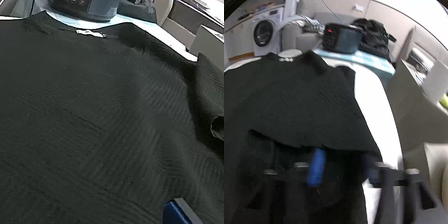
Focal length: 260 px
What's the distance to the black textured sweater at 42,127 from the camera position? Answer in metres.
0.250 meters
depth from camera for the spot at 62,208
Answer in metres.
0.184 meters
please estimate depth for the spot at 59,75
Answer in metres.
0.345 meters
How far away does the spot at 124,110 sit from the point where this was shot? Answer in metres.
0.334 meters
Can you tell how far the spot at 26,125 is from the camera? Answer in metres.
0.243 meters
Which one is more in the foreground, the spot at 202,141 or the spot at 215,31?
The spot at 202,141
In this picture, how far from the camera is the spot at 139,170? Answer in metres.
0.254 meters
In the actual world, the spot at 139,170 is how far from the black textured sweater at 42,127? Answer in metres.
0.104 meters
